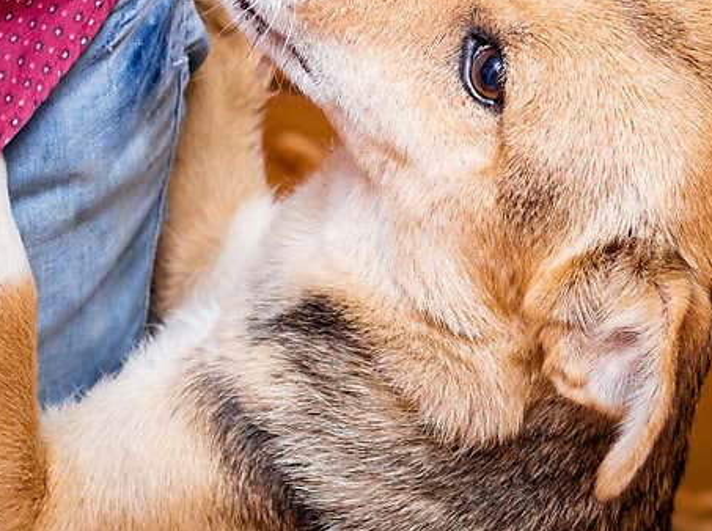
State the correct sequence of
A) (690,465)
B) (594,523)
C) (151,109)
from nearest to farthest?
(151,109) < (594,523) < (690,465)

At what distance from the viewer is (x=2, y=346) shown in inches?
63.6

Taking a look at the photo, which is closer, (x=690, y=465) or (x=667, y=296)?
(x=667, y=296)

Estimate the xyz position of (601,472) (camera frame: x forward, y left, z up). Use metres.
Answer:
(1.55, -0.24, -0.20)

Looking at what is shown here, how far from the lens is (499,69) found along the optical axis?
1704 mm

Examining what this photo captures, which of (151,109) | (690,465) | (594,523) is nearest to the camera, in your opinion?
(151,109)

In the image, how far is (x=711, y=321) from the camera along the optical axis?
5.79ft

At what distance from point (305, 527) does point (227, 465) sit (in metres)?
0.12

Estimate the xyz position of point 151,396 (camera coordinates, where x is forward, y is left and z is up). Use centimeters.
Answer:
(180, 23, -15)

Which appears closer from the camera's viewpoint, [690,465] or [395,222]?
[395,222]

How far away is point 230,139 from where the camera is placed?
6.60 feet

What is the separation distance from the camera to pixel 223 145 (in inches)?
79.1

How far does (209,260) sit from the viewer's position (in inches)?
79.1

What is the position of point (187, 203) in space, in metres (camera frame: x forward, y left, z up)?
(2.01, 0.21, 0.08)

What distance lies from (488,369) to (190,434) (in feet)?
1.12

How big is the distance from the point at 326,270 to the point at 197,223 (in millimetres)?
248

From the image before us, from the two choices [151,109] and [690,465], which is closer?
[151,109]

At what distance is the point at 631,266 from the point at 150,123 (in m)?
0.53

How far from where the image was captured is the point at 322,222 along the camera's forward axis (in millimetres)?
1865

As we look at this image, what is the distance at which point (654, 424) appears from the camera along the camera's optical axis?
5.00 ft

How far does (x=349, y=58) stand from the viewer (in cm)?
171

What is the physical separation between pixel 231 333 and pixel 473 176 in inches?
13.5

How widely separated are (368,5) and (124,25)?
324mm
